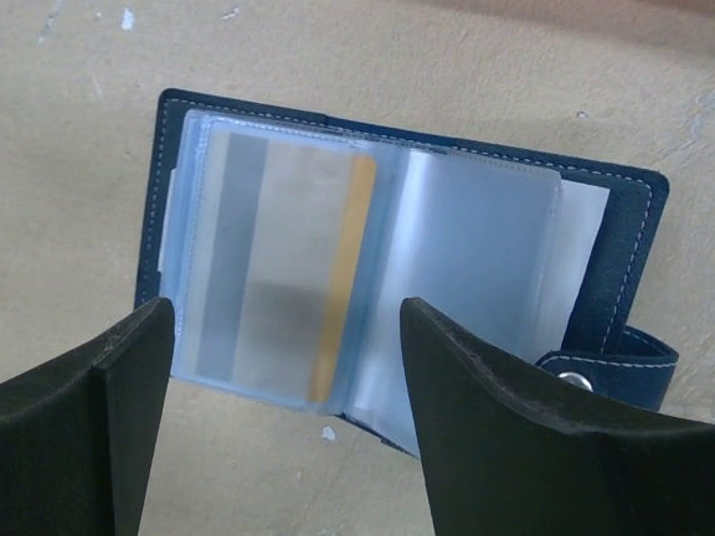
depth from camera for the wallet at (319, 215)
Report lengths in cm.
17.5
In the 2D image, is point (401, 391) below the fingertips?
yes
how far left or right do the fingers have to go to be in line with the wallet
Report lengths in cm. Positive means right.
+1.1
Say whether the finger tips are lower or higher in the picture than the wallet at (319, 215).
lower
